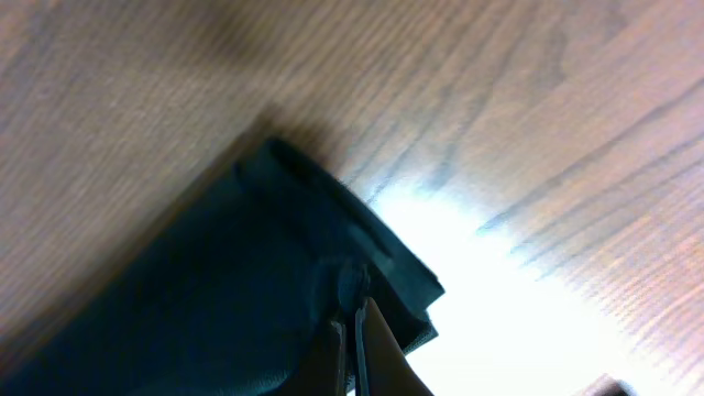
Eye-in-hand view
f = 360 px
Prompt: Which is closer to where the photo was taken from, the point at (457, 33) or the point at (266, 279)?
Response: The point at (457, 33).

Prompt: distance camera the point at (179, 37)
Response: 15.6cm.

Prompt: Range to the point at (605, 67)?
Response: 17.4cm.

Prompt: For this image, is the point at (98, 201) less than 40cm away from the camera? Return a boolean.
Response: True

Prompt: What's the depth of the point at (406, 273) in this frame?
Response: 20.0cm.

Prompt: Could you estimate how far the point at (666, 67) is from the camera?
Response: 17.7cm.

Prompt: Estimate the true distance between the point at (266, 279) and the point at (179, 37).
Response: 12.3cm.

